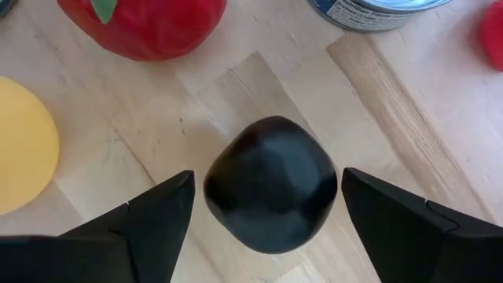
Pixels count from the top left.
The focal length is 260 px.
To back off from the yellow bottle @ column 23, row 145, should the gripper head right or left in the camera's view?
right

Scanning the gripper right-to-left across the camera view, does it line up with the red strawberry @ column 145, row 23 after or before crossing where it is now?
after

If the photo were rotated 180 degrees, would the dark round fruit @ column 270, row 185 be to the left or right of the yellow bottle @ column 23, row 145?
left

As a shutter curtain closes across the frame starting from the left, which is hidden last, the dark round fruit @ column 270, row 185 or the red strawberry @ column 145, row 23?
the dark round fruit

